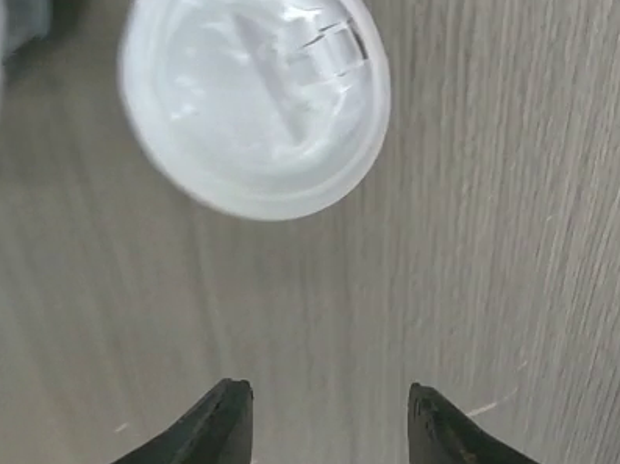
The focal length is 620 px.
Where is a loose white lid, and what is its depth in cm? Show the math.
Pixel: (255, 80)
Opposite edges: (119, 81), (389, 81)
Size in the image = 389 - 119 = 270 px
Physical size ≈ 9.7 cm
Distance = focal length × physical size / size in the image = 620 × 9.7 / 270 = 22.3 cm
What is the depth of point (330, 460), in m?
0.33
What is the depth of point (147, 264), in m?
0.27
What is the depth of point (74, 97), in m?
0.23
